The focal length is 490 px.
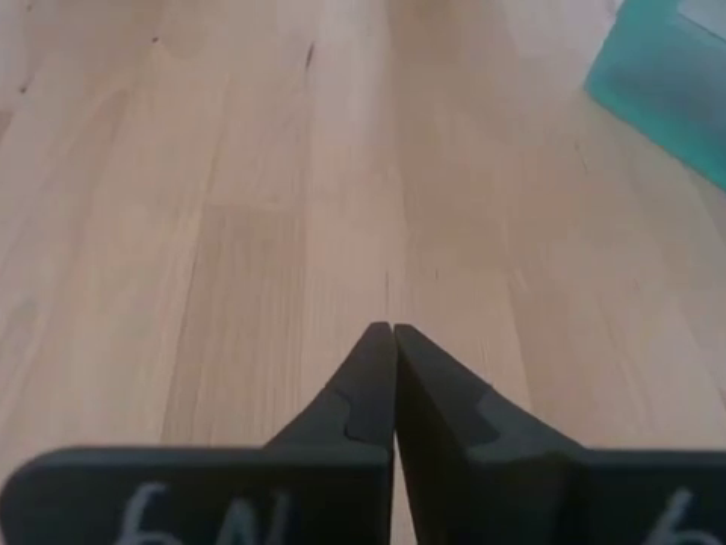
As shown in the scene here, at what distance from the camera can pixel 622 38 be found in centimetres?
30.7

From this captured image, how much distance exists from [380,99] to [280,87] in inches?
2.30

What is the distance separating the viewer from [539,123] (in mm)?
308

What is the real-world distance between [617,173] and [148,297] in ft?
0.881

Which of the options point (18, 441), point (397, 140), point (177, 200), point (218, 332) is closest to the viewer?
point (18, 441)

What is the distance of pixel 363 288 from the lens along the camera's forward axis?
0.215m

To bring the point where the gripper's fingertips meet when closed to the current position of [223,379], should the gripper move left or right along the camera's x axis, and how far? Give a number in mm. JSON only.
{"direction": "left", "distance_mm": 59}

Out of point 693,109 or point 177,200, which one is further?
point 693,109

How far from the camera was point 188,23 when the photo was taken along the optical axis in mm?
294

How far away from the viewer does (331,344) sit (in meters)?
0.197

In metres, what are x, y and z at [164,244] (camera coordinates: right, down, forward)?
(-0.085, -0.012, 0.206)

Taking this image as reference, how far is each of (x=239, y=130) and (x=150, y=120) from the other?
44 millimetres

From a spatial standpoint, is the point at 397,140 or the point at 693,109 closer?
the point at 397,140

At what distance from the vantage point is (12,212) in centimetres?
20.0

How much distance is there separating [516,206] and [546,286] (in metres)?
0.049

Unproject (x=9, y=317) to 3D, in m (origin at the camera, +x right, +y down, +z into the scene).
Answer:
(-0.130, 0.016, 0.176)

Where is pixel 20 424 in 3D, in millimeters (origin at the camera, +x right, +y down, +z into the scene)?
(-113, 50, 158)

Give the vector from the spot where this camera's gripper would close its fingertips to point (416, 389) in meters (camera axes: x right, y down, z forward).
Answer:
(0.001, 0.001, -0.029)

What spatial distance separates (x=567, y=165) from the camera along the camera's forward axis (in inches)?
11.46

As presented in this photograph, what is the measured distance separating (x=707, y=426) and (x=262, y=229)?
8.27 inches

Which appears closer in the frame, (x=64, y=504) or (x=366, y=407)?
(x=64, y=504)

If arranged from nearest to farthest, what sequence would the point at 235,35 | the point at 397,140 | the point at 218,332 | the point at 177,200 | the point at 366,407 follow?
the point at 366,407, the point at 218,332, the point at 177,200, the point at 397,140, the point at 235,35

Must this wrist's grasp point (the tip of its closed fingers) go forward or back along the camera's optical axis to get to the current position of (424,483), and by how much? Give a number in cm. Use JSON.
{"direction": "back", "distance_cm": 3.0}

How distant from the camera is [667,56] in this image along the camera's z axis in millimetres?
295

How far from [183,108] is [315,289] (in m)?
0.127

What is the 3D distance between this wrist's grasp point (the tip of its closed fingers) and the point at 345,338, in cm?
9.2

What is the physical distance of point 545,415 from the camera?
0.653ft
